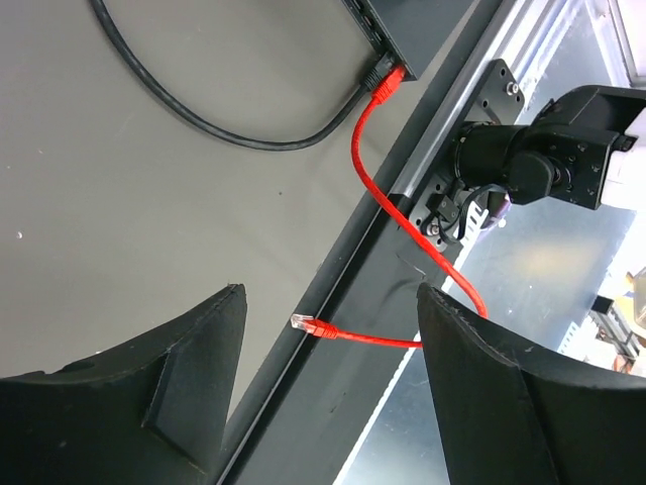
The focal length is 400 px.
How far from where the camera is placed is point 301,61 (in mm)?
287

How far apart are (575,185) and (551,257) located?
0.312m

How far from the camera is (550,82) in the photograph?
468 millimetres

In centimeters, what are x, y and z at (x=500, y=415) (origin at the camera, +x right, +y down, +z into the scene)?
(3.3, 3.3, 7.5)

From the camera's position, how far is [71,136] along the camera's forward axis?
220 millimetres

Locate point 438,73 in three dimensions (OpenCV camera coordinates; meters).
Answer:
(0.108, -0.167, 0.385)

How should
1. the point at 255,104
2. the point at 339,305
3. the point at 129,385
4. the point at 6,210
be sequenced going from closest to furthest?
the point at 129,385 < the point at 6,210 < the point at 255,104 < the point at 339,305

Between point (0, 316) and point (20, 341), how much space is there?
18mm

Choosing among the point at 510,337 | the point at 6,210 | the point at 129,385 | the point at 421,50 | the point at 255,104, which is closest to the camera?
the point at 129,385

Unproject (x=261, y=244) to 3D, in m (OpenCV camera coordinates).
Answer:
(-0.051, 0.001, 0.305)

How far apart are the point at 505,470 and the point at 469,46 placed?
1.386ft

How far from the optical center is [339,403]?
39.1 cm

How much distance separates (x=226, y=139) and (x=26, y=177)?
0.377ft

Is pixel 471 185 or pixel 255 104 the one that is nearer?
pixel 255 104

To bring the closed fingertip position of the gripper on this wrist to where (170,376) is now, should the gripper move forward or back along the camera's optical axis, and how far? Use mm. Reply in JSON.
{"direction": "back", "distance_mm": 68}

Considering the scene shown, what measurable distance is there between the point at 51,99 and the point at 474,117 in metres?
0.356

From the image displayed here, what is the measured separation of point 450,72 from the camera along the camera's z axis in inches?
15.54

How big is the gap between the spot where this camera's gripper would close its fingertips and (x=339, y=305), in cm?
21.8

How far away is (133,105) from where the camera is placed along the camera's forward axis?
0.233 meters

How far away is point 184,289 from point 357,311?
0.545ft

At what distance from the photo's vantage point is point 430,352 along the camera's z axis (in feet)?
0.425

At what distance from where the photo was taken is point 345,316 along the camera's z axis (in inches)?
14.54

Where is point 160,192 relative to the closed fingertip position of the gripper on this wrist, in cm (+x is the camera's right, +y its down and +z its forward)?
(-10.9, -5.2, 10.5)

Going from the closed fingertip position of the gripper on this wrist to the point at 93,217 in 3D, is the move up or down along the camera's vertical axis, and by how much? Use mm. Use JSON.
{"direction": "up", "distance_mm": 34}

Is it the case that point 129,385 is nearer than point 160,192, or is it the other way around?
point 129,385

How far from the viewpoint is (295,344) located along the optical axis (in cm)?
35.7

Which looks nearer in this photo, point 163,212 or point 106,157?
point 106,157
